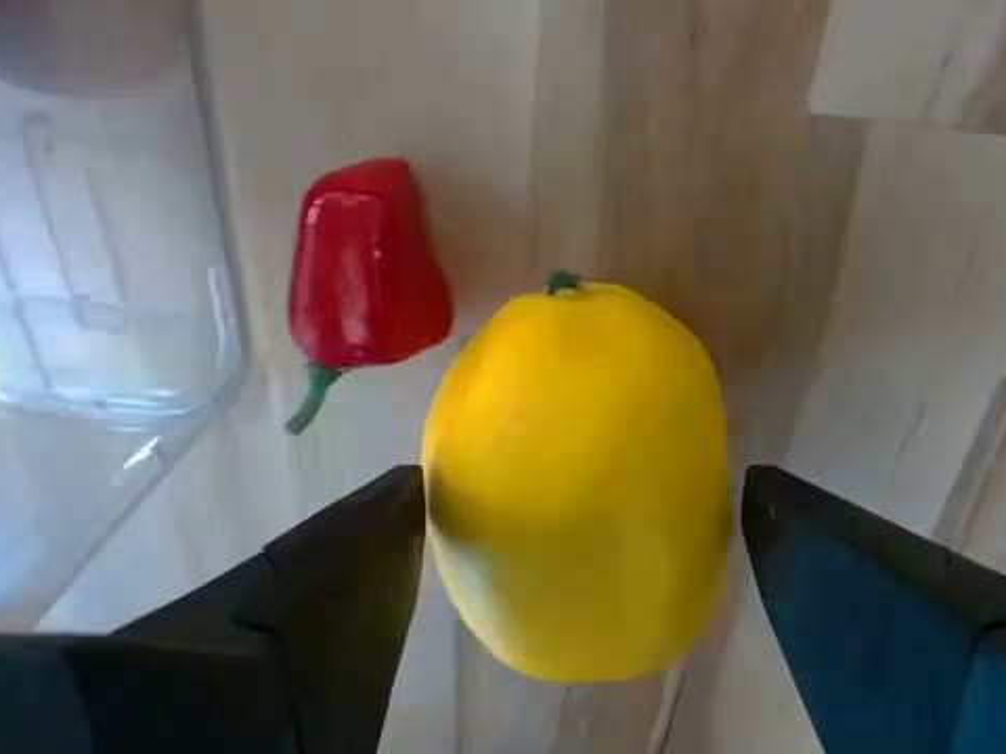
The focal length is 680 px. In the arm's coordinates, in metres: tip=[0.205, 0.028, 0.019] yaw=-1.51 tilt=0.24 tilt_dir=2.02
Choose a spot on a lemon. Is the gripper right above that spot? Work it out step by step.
Lemon: pixel (577, 482)
Where the gripper would land: (593, 500)
Offset right in the image: about 0.000 m
Offset up in the image: about 0.012 m
Image right, in the arm's axes = (cos(yaw), sin(yaw)) = (cos(-1.51), sin(-1.51)) = (0.061, -0.998)
Image up, in the arm's axes = (-sin(yaw), cos(yaw)) = (0.998, 0.061)
Move = offset right * image right + offset up * image up = 0.000 * (0.061, -0.998) + 0.012 * (0.998, 0.061) = (0.012, 0.001) m
New position = tip + move = (0.205, 0.028) + (0.012, 0.001) = (0.217, 0.029) m
Length of the move = sqrt(0.012^2 + 0.001^2) = 0.012 m
Lined up (within 0.02 m)? 0.012 < 0.02, so yes
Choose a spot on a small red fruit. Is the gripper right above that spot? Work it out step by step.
Small red fruit: pixel (365, 267)
Where the gripper would land: (593, 500)
Offset right in the image: about -0.040 m
Offset up in the image: about 0.034 m
Image right, in the arm's axes = (cos(yaw), sin(yaw)) = (cos(-1.51), sin(-1.51)) = (0.061, -0.998)
Image up, in the arm's axes = (-sin(yaw), cos(yaw)) = (0.998, 0.061)
Move = offset right * image right + offset up * image up = -0.040 * (0.061, -0.998) + 0.034 * (0.998, 0.061) = (0.031, 0.042) m
New position = tip + move = (0.205, 0.028) + (0.031, 0.042) = (0.236, 0.070) m
Length of the move = sqrt(0.031^2 + 0.042^2) = 0.052 m
Lined up (within 0.02 m)? 0.052 >= 0.02, so no
